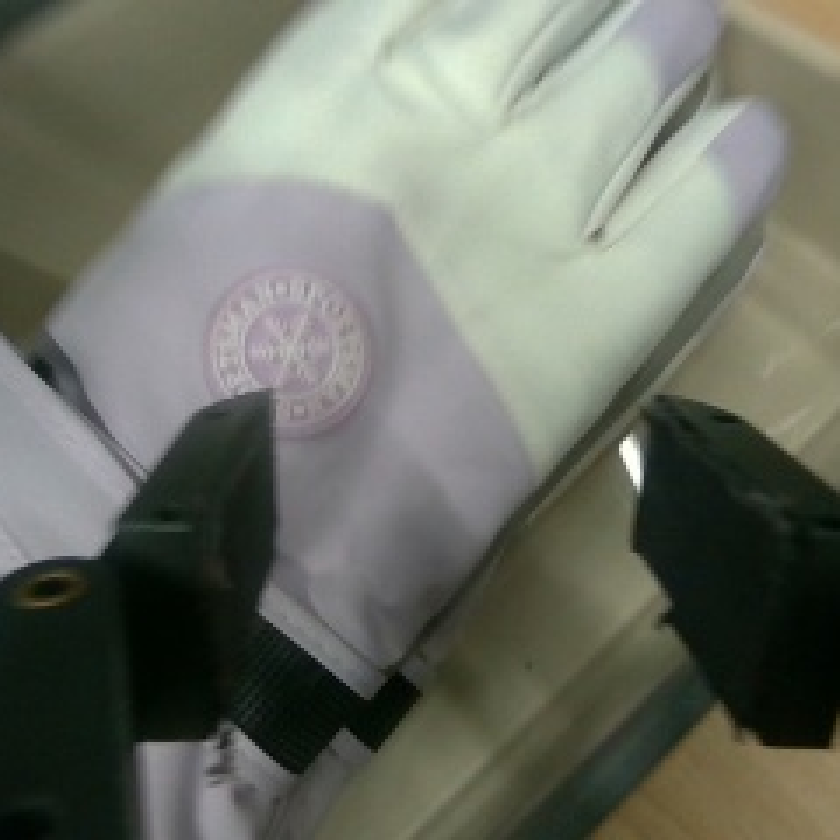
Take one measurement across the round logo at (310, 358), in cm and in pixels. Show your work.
Physical size ≈ 2.9 cm
Edge pixels: (215, 309), (364, 387)
Size in pixels = sqrt((364 - 215)^2 + (387 - 309)^2) = 168 px
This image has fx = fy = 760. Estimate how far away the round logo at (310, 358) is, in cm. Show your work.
Depth = focal length * physical size / size in pixels = 760 * 2.9 / 168 = 13.1 cm
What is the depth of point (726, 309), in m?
0.205
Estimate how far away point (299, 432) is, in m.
0.133
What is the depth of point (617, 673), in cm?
17.6
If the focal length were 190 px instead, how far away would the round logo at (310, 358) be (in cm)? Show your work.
Depth = focal length * physical size / size in pixels = 190 * 2.9 / 168 = 3.3 cm
